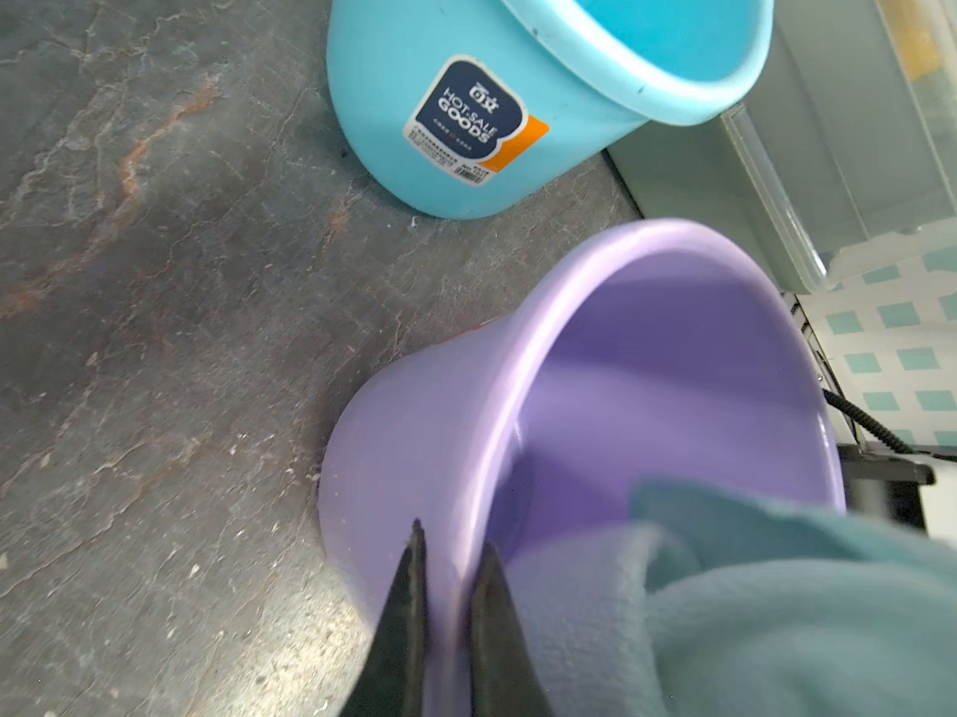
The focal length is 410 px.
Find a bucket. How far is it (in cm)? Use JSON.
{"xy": [485, 87], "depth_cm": 17.6}
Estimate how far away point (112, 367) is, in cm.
21.1
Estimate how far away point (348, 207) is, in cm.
28.2
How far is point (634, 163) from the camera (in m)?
0.391
